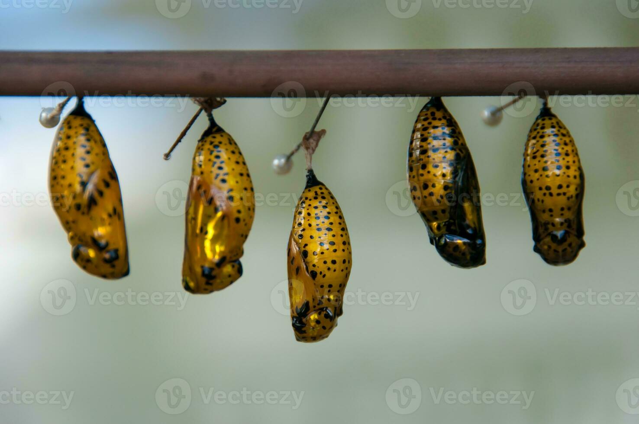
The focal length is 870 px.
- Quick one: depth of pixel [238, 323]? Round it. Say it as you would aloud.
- eight inches
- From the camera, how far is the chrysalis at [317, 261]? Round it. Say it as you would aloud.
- five inches
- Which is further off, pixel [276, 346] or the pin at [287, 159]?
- pixel [276, 346]
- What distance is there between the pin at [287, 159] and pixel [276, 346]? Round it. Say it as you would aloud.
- three inches
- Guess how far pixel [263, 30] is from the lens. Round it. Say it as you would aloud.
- eight inches
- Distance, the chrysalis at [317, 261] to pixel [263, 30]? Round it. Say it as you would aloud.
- three inches
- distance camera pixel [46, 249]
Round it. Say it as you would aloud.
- eight inches
